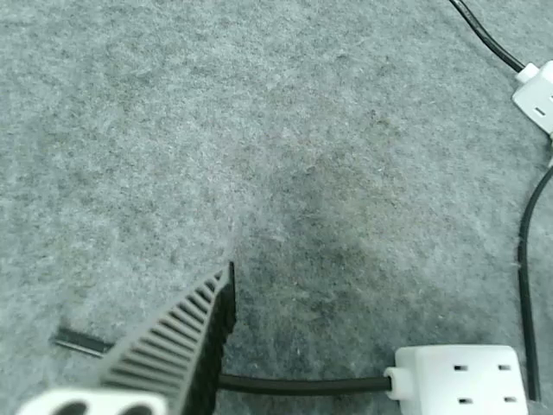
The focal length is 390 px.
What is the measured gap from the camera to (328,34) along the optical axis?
230 millimetres

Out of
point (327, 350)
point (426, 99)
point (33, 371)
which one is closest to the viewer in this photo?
point (33, 371)

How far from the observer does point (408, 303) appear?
0.180m

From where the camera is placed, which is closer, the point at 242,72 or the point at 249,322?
the point at 249,322

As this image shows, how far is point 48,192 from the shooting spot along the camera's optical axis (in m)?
0.158

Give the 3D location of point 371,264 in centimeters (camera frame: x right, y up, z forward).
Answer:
(4.5, -2.6, 18.2)

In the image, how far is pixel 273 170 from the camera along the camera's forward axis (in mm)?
187

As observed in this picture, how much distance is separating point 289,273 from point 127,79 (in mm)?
118

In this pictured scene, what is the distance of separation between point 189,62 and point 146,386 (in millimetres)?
164

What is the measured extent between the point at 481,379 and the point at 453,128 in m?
0.138

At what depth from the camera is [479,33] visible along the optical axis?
9.91 inches

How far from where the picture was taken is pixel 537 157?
237 mm

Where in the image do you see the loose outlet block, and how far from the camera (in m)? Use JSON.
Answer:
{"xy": [458, 385], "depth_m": 0.149}

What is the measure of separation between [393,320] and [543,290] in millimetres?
91

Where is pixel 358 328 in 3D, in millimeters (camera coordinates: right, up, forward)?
(36, -52, 169)

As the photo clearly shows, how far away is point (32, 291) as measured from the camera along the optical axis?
0.144 meters

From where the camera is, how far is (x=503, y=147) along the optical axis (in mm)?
233

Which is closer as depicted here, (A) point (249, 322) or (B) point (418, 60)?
(A) point (249, 322)
